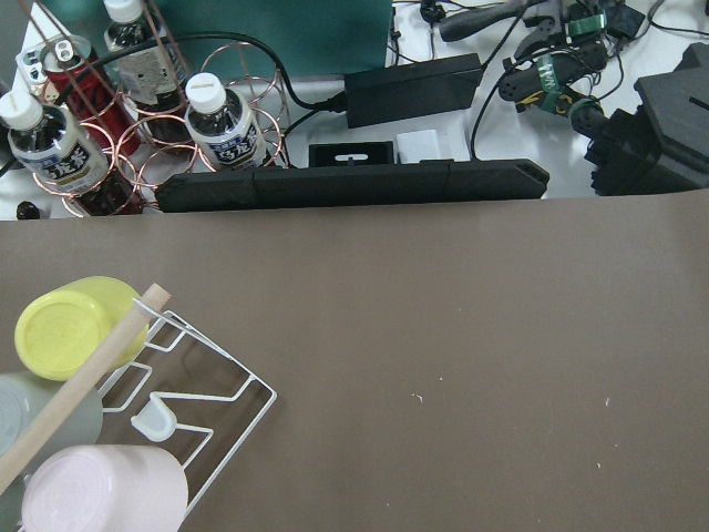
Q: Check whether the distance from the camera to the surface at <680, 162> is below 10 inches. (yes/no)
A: no
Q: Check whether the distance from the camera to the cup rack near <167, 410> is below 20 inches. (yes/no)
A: yes
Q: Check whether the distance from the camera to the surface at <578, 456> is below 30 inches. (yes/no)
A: yes
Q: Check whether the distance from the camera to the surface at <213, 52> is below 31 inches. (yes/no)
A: yes
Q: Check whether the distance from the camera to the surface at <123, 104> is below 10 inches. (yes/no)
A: no
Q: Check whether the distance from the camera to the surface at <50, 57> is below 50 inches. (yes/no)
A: yes
